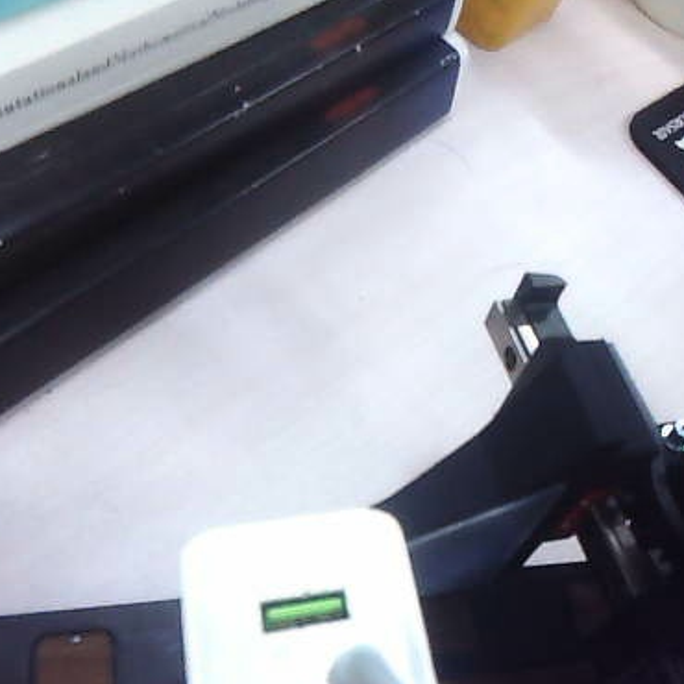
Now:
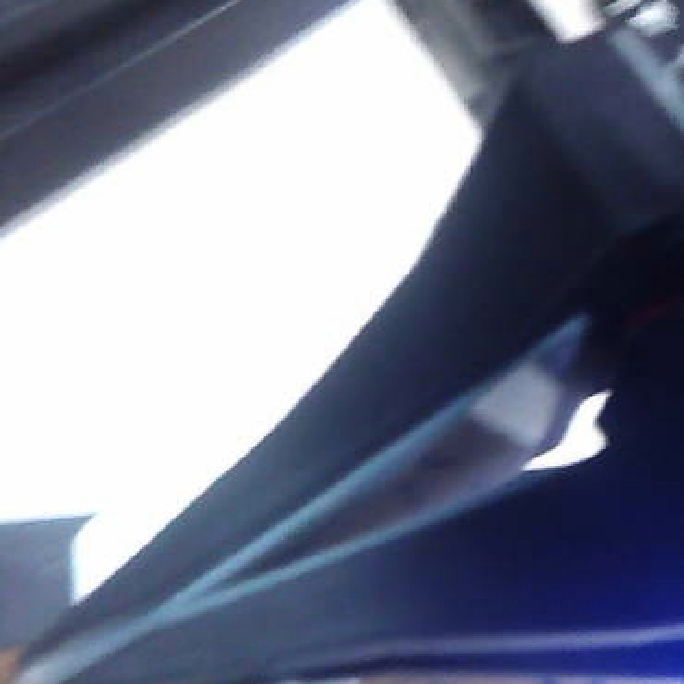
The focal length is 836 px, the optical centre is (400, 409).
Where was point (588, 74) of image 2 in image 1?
moved
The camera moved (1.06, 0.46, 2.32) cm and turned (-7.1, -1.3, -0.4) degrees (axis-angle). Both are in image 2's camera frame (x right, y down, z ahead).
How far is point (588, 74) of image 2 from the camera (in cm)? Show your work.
In image 1: it moved, so can't triangulate
Depth ≈ 8.9 cm
